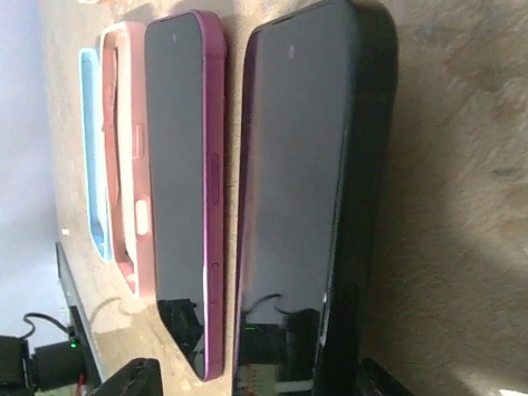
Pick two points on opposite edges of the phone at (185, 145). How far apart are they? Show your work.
Actual size ≈ 14.2 cm
Endpoints: (185, 13), (185, 357)
Size in the image = 357 - 13 = 344 px
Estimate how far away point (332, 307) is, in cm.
8.2
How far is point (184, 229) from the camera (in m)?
0.179
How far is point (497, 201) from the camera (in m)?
0.072
